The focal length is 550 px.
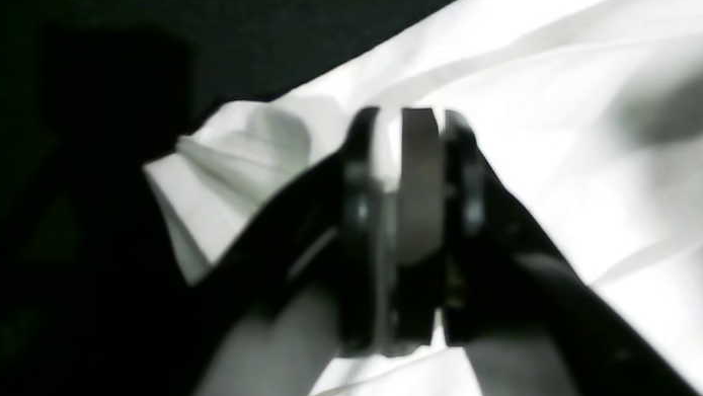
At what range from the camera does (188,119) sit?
0.612 feet

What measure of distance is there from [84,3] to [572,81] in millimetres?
166

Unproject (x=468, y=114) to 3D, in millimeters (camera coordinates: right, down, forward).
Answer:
(41, -29, 190)

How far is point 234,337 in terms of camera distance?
0.218 ft

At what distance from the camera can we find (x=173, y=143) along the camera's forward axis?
7.34 inches

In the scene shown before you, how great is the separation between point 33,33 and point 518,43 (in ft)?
0.524

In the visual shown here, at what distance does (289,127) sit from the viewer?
0.186m

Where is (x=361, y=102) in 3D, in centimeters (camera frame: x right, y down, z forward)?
(0.4, -3.2, 18.7)

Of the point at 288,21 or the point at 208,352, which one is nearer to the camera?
the point at 208,352

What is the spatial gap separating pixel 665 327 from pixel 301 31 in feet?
0.555

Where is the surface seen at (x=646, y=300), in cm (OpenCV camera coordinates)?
(10.9, 3.8, 19.4)

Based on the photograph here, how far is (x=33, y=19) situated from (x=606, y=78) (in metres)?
0.194

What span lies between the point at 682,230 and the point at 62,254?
21.6cm

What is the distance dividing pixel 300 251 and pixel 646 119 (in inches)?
6.57

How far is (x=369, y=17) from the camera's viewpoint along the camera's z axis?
189mm

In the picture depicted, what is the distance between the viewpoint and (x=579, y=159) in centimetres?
19.2

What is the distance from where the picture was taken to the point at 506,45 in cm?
19.0

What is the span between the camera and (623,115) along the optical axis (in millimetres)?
193

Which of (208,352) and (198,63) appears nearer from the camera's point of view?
(208,352)

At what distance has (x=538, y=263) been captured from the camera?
73mm

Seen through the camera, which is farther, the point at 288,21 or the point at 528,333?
the point at 288,21
